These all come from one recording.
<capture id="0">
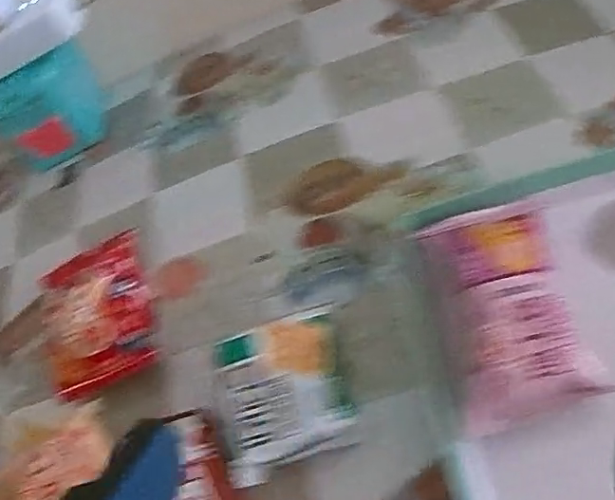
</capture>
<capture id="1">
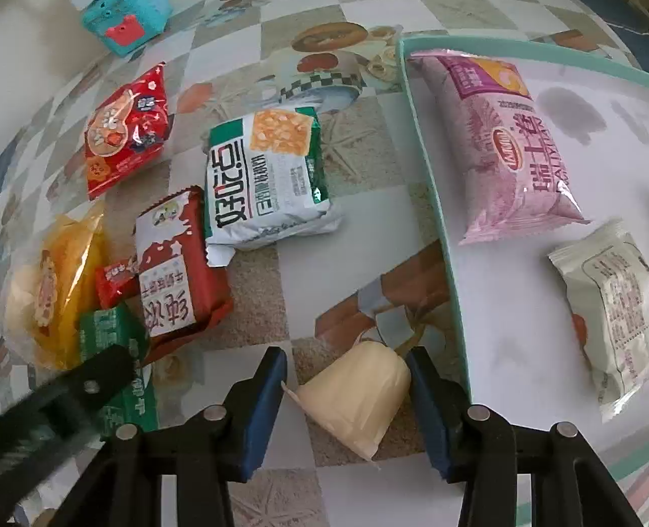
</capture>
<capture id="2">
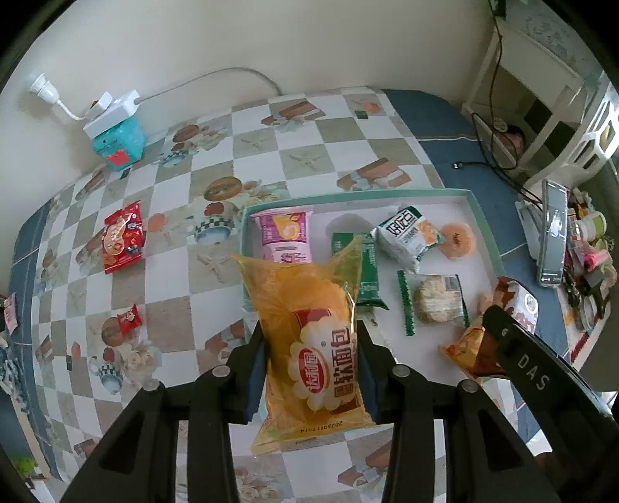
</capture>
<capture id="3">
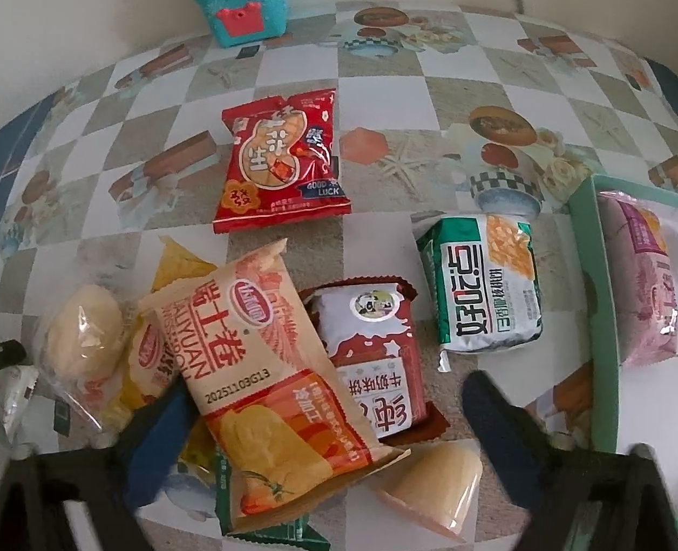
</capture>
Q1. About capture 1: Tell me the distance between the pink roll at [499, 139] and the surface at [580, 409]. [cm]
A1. 12.9

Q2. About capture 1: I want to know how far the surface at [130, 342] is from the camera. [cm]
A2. 13.1

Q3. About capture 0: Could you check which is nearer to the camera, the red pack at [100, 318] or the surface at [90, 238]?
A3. red pack at [100, 318]

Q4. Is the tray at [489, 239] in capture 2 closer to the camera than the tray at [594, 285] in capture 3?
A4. No

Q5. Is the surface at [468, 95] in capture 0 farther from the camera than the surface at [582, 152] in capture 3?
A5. Yes

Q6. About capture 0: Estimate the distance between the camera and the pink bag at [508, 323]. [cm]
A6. 22.4

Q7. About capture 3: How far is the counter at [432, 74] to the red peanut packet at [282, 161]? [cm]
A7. 15.4

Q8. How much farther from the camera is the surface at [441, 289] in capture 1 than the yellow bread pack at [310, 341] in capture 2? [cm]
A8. 3.5

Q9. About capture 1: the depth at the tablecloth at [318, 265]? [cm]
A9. 13.9

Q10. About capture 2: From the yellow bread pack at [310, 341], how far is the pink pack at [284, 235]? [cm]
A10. 14.1

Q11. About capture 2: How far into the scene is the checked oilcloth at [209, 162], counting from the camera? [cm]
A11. 30.4

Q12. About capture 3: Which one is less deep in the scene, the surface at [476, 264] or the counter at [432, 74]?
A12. surface at [476, 264]

